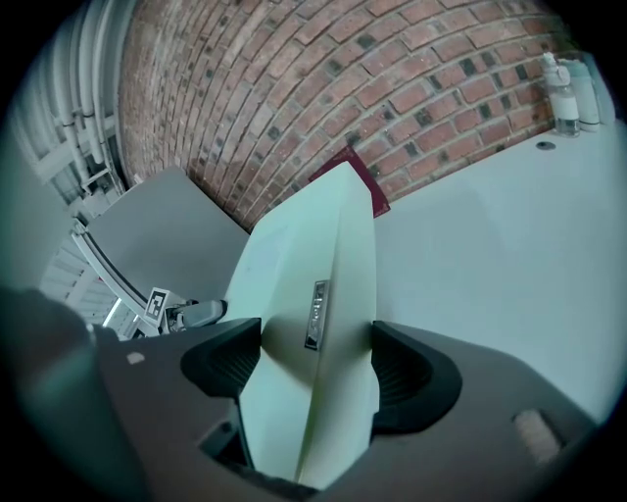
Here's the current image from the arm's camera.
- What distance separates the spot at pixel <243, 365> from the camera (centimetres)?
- Approximately 6.3 centimetres.
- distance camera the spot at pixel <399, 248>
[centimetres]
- Approximately 30.9 centimetres.
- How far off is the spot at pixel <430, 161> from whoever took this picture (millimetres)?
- Approximately 305 millimetres.
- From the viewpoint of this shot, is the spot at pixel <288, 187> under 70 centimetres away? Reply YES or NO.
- YES.
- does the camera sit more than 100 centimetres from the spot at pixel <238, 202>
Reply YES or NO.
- NO.
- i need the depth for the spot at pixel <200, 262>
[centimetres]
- Approximately 48.5 centimetres.
